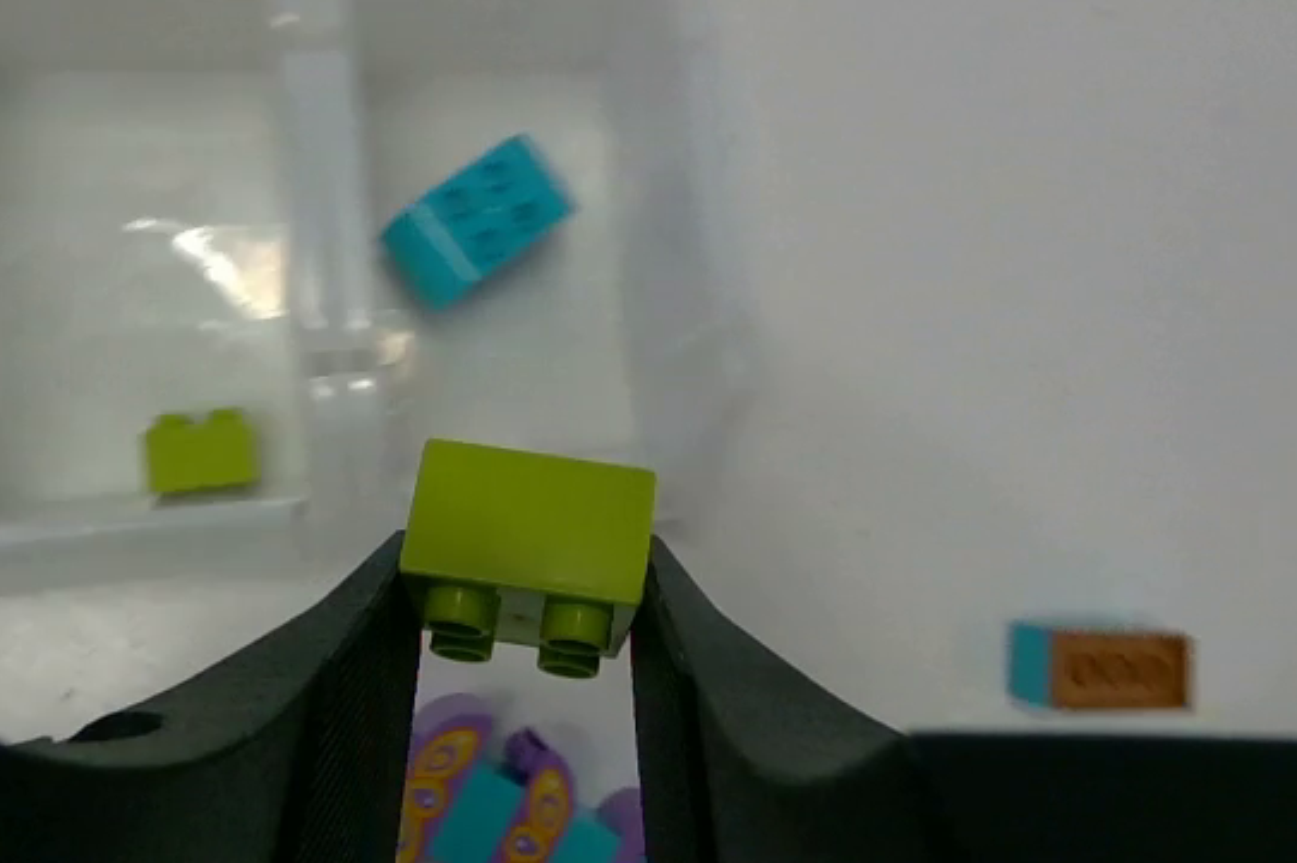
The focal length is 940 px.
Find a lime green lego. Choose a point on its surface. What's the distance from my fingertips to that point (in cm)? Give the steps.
Where the fingertips would meet: at (527, 551), depth ~ 14.9 cm
Lime green lego: at (192, 456), depth ~ 28.3 cm
Ahead = object depth - fingertip depth = 28.3 - 14.9 = 13.4 cm
Right of the fingertips ~ -10.7 cm
Down from the fingertips ~ -1.3 cm
Total distance = sqrt(ahead**2 + right**2 + down**2) = sqrt(13.4**2 + (-10.7)**2 + (-1.3)**2) = 17.2 cm
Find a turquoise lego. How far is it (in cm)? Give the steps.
Position in the image: (502, 204)
Edges: (404, 275), (548, 171)
Size in pixels = sqrt((548 - 404)**2 + (275 - 171)**2) = 178 px
Actual size ~ 5.8 cm
Depth = focal length * actual size / size in pixels = 940 * 5.8 / 178 = 30.6 cm
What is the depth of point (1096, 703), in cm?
36.7
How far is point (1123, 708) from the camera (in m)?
0.365
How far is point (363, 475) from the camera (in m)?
0.268
